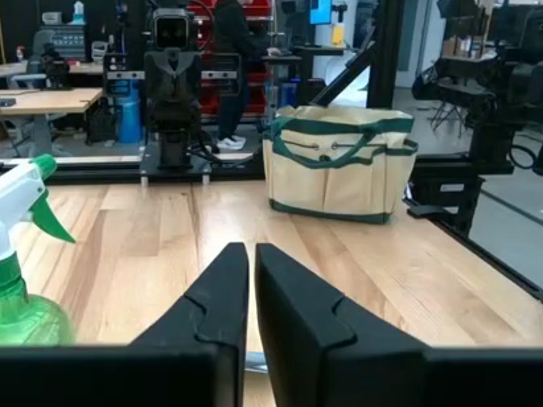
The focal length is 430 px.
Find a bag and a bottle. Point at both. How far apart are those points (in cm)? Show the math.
Bag: pixel (337, 149), depth ~ 55.2 cm
Bottle: pixel (12, 319), depth ~ 26.2 cm
Gap across the image ~ 31.3 cm
Depth gap = 55.2 - 26.2 = 29.0 cm
Distance = sqrt(gap across the image**2 + depth gap**2) = sqrt(31.3**2 + 29.0**2) = 42.7 cm
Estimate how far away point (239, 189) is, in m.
0.730
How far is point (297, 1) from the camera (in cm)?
452.0
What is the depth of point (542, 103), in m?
0.701
